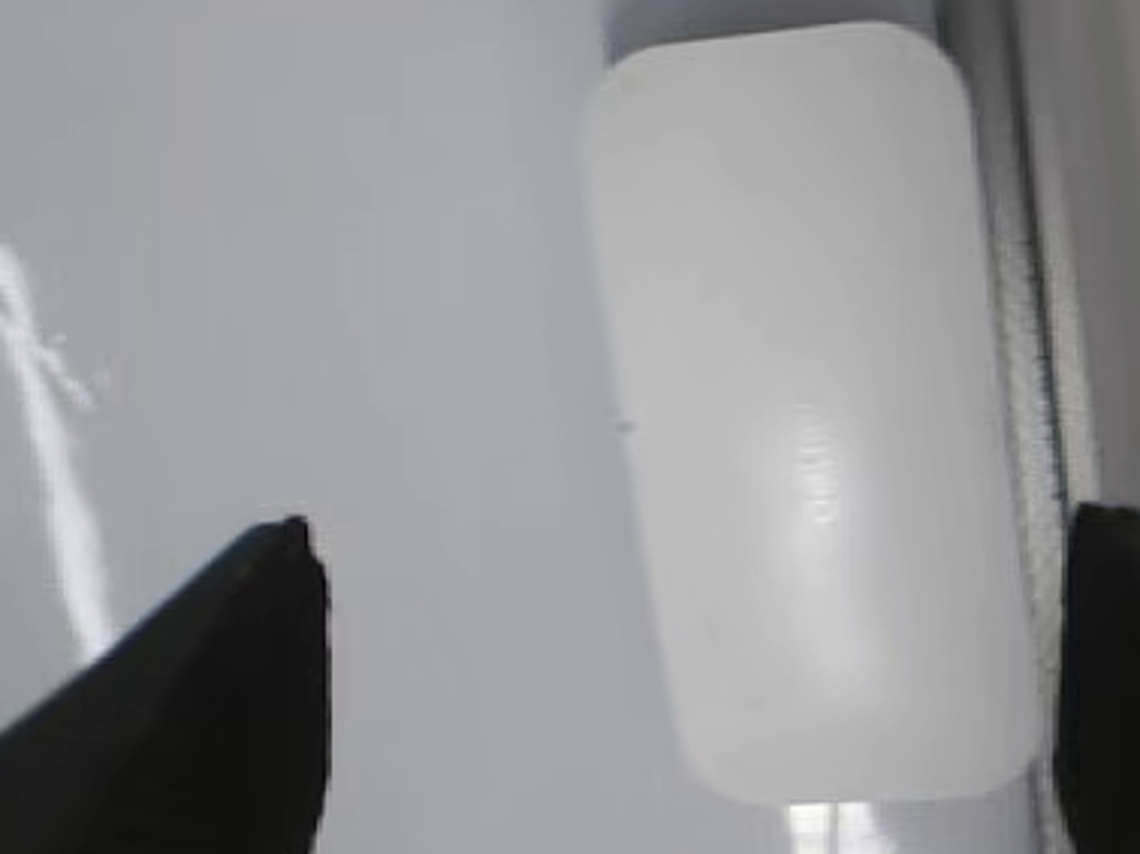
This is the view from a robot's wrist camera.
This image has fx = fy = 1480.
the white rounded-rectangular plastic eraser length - 131 mm.
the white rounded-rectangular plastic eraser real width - 64 mm.
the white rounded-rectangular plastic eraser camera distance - 245 mm.
